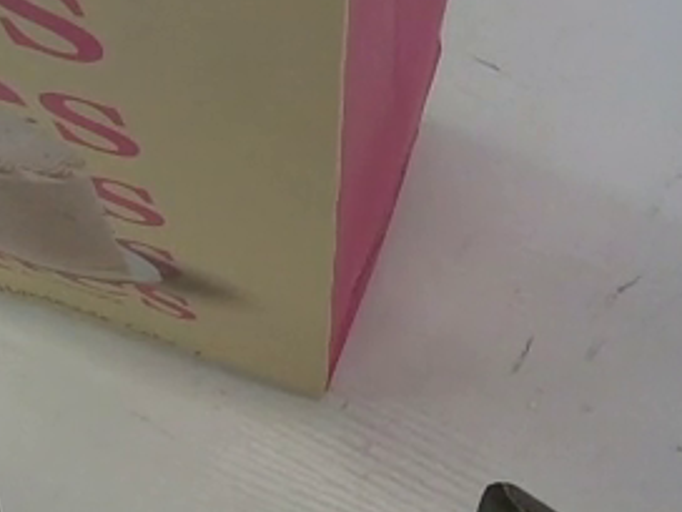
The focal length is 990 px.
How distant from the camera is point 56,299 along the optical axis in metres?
0.335

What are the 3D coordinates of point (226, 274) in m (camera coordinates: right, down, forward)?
(-0.029, 0.005, 0.249)

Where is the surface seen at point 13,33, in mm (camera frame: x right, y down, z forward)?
(-55, -37, 167)

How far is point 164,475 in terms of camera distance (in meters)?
0.333

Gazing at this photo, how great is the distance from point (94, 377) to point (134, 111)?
7.25 inches

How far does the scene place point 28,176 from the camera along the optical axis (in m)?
0.226

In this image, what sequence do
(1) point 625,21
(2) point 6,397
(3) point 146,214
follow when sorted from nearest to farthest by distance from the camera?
(3) point 146,214, (2) point 6,397, (1) point 625,21

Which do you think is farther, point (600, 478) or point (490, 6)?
point (490, 6)

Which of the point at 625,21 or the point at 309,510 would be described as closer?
the point at 309,510

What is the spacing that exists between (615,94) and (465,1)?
0.067 meters

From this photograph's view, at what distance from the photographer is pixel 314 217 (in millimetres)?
199

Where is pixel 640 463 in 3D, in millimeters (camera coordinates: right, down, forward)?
(103, 71, 338)

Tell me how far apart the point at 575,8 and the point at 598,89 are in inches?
1.32

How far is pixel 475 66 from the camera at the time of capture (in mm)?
384

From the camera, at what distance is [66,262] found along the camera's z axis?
0.914 feet

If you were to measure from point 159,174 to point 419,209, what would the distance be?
0.575 ft

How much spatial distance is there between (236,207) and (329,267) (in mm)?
27

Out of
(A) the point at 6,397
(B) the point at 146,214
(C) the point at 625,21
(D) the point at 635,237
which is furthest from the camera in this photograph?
(C) the point at 625,21

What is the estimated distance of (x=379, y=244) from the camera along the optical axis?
1.142 ft

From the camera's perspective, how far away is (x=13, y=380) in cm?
34.3

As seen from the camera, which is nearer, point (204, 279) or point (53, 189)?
point (53, 189)

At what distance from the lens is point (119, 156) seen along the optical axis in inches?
7.93

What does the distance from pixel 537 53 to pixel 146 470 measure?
8.32 inches
